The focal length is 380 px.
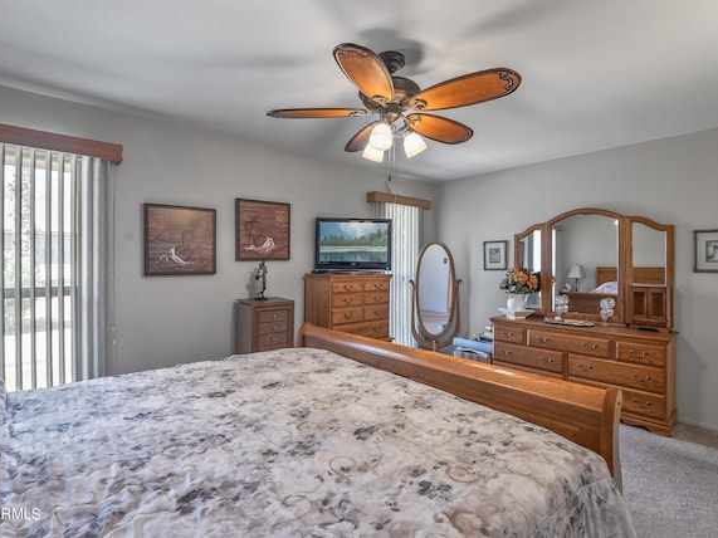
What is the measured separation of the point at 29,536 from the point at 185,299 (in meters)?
2.58

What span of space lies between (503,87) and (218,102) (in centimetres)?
193

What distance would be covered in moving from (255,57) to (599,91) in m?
2.10

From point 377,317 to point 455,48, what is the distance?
279 cm

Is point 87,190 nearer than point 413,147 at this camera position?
No

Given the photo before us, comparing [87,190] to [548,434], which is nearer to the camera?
[548,434]

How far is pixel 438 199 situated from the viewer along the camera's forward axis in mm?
5209

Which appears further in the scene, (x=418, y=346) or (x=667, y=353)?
(x=418, y=346)

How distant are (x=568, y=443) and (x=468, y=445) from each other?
0.34m

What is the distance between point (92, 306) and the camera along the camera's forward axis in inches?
108

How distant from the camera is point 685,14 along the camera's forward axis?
1.65m

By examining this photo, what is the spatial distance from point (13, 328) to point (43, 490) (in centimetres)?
211

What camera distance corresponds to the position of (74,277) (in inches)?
106

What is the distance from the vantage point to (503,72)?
1506 mm

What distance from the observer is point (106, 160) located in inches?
109

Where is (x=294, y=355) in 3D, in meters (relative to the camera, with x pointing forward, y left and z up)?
(2.32, 0.39, -0.53)

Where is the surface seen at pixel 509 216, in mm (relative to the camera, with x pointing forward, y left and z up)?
(4407, -1738, 600)

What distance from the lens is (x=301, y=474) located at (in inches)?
41.0

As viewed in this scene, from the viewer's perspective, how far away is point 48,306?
2581 mm

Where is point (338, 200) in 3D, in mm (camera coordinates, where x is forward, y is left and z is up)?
(4303, 228, 774)

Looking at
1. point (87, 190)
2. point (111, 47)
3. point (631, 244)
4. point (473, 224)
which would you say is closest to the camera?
point (111, 47)

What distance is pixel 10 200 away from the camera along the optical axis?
2439 mm

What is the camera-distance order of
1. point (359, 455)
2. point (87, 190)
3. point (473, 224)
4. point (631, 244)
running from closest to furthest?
point (359, 455) < point (87, 190) < point (631, 244) < point (473, 224)
